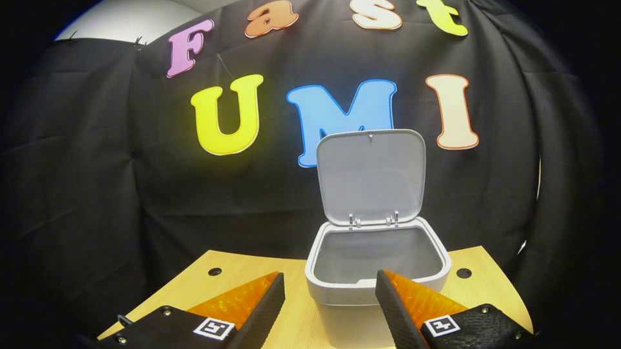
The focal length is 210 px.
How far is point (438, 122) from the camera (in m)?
0.564
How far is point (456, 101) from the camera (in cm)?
53.5
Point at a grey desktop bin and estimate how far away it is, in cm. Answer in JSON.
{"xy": [375, 236], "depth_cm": 37.8}
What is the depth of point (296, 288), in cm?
50.5
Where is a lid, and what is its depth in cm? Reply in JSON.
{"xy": [369, 160], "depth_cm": 34.0}
